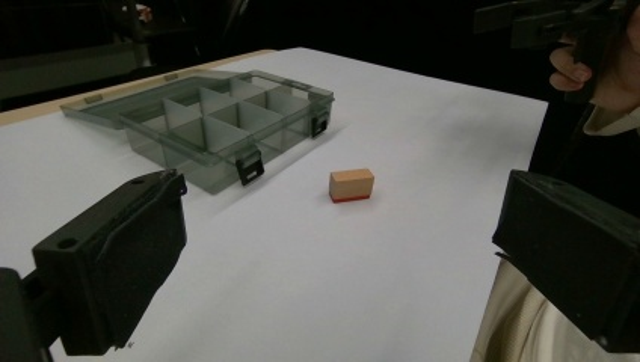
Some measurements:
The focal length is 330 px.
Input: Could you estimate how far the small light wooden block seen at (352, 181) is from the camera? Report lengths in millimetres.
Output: around 281 mm
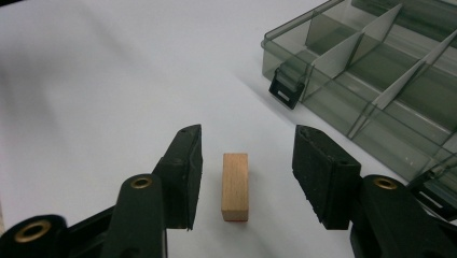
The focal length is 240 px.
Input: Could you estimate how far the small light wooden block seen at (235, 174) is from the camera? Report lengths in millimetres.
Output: around 136 mm
